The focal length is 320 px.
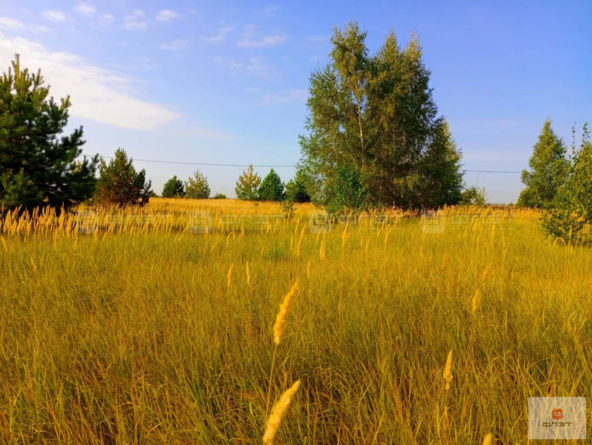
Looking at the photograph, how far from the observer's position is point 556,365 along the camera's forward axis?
1.64 meters

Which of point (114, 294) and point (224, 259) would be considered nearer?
point (114, 294)

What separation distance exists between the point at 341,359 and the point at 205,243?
14.3ft

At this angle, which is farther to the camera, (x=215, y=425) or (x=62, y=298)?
(x=62, y=298)

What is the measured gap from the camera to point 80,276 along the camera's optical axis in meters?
3.67

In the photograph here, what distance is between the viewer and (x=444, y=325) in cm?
209

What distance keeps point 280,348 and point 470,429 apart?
37.9 inches

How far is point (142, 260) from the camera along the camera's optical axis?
4.40 meters

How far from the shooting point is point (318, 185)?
805 inches

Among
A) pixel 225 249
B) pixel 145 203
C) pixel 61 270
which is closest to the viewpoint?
pixel 61 270

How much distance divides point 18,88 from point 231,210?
14655 mm

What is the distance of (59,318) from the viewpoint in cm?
248

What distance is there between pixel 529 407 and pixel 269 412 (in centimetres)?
110

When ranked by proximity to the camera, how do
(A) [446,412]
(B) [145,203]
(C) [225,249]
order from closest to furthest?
(A) [446,412] < (C) [225,249] < (B) [145,203]

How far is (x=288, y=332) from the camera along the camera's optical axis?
1.97 metres

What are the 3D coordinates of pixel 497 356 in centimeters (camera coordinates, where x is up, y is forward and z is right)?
(-69, 167, 105)

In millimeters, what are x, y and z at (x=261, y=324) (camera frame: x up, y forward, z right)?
(-680, 2156, -229)

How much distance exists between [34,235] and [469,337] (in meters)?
6.89

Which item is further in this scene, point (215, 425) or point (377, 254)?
point (377, 254)

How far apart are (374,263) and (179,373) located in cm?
263

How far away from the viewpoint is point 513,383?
4.92ft

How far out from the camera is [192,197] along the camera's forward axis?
1719 inches

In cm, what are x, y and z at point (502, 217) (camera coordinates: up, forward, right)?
(19, 1239, 793)
